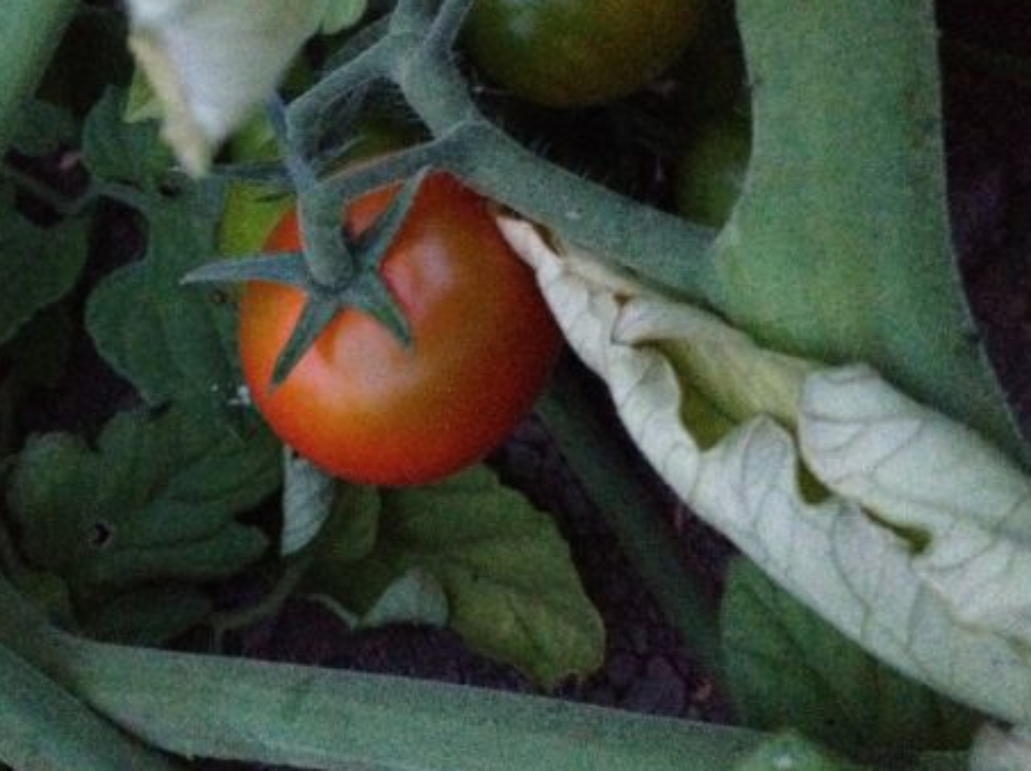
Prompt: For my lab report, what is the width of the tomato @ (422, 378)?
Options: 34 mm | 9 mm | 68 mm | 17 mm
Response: 34 mm

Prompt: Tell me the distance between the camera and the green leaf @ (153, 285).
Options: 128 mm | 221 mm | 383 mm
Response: 383 mm

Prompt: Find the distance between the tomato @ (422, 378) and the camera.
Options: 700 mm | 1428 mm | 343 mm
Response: 343 mm

